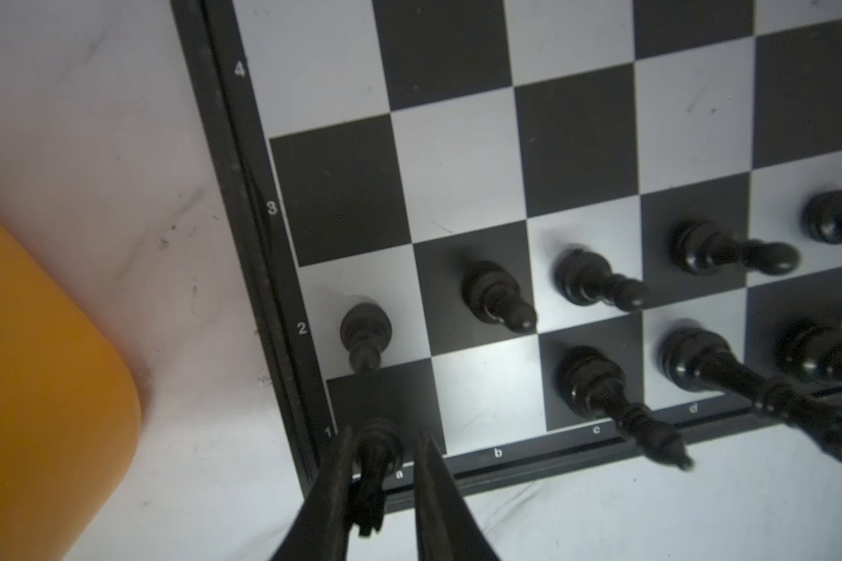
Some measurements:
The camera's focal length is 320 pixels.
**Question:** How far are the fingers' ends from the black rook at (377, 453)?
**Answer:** 0.2 cm

